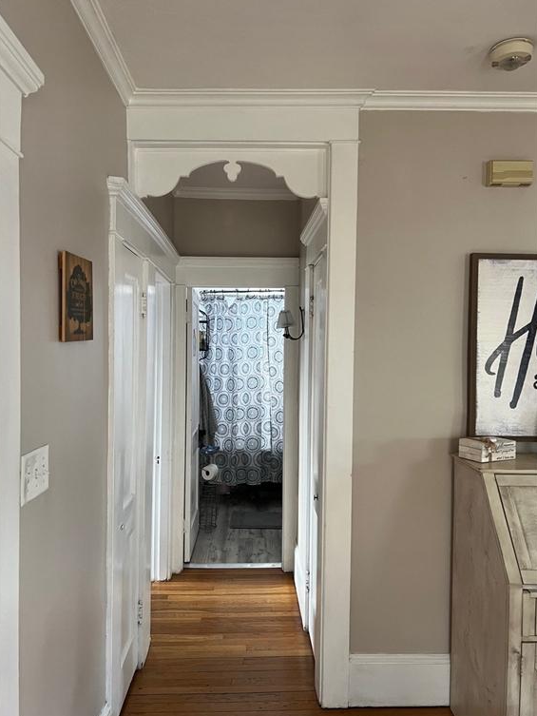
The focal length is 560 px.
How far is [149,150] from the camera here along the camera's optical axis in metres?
2.41

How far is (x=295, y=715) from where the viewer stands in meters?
2.35

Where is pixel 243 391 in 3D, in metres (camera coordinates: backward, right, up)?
(-5.85, -0.26, -0.35)

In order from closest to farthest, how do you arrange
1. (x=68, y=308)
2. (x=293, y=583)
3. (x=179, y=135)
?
(x=68, y=308) → (x=179, y=135) → (x=293, y=583)

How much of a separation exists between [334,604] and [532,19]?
2.29m

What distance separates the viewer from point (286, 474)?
12.8 feet

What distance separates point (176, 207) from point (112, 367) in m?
2.14

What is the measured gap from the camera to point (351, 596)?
2.42m

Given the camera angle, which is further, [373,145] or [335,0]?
[373,145]

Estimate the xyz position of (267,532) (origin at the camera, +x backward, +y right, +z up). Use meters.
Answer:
(-4.82, -0.01, -1.51)

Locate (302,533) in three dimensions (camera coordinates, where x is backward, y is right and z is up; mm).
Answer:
(-3374, 208, -1068)

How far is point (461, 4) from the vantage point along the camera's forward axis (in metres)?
1.69

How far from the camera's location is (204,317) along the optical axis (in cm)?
569

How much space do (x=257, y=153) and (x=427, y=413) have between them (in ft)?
4.40

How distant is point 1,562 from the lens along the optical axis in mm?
1169

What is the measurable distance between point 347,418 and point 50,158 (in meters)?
1.52

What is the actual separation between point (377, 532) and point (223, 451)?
11.6 ft

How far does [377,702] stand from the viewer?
2404 mm

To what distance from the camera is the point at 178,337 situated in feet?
12.5

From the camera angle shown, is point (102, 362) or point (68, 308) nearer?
point (68, 308)

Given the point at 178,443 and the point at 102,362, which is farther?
the point at 178,443

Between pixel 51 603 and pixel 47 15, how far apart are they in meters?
1.54

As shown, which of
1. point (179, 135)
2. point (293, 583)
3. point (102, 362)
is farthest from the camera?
point (293, 583)
